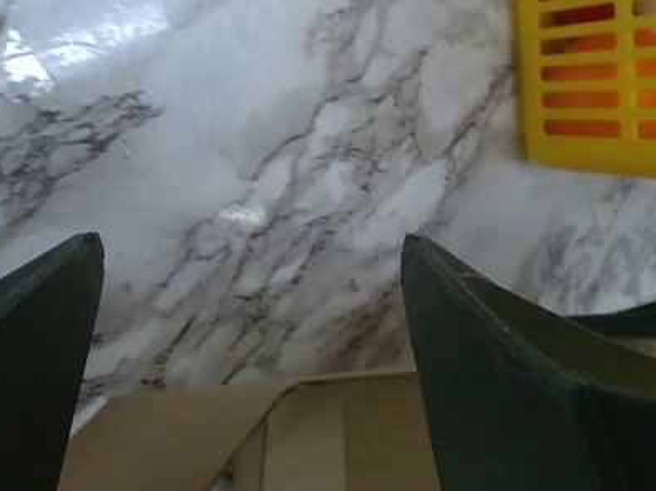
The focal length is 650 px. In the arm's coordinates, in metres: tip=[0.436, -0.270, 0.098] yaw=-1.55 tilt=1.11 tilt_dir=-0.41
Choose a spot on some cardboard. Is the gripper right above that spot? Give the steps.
Cardboard: at (329, 461)
Going straight down, the gripper lands at: (103, 240)
Error right in the image ≈ 0.100 m
Error up in the image ≈ -0.093 m
Image right, in the arm's axes = (cos(yaw), sin(yaw)) = (cos(-1.55), sin(-1.55)) = (0.021, -1.000)
Image up, in the arm's axes = (-sin(yaw), cos(yaw)) = (1.000, 0.021)
Move = error right × image right + error up × image up = 0.100 × (0.021, -1.000) + (-0.093) × (1.000, 0.021) = (-0.091, -0.102) m
Goal = tip + move = (0.436, -0.270) + (-0.091, -0.102) = (0.345, -0.372) m
Length of the move = √((-0.091)² + (-0.102)²) = 0.137 m
Lined up (within 0.02 m)? 0.137 ≥ 0.02, so no
